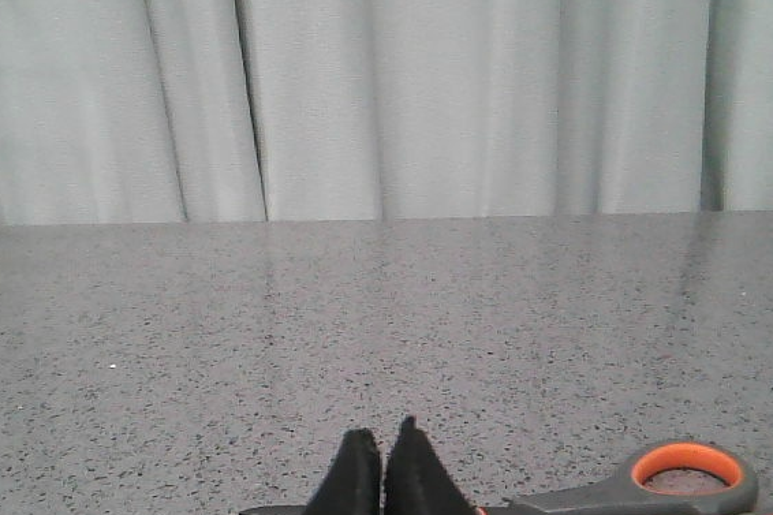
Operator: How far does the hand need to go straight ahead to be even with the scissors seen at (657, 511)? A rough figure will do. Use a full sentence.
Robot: Along the gripper's pointing direction, the scissors seen at (657, 511) lies ahead of the fingertips by 9 centimetres.
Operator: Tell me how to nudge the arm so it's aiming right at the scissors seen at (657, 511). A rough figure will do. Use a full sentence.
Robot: Lining up the fingers on the scissors seen at (657, 511) means moving them 10 centimetres to the right and 8 centimetres down.
